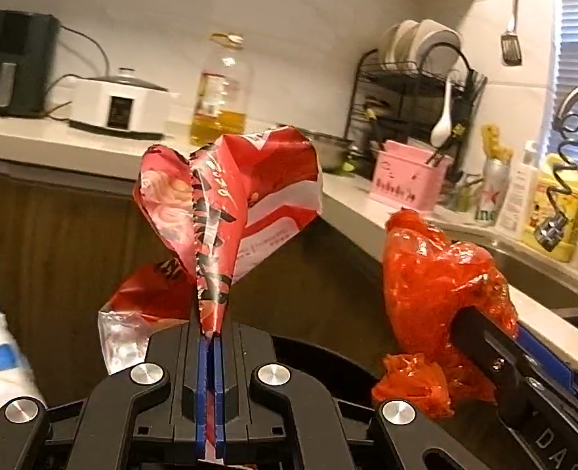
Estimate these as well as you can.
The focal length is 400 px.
| depth excess of the point at (123, 79) over the point at (202, 182) (centimeters) | 79.3 |
| the point at (435, 438) z distance from camera (centimeters) | 6.9 |
| depth margin the point at (460, 276) over the point at (159, 179) (centimeters) | 4.0 |
| distance the point at (460, 276) to the point at (435, 251) (centimeters) | 2.2 |
| the point at (248, 389) distance to camera (centimeters) | 8.4 |
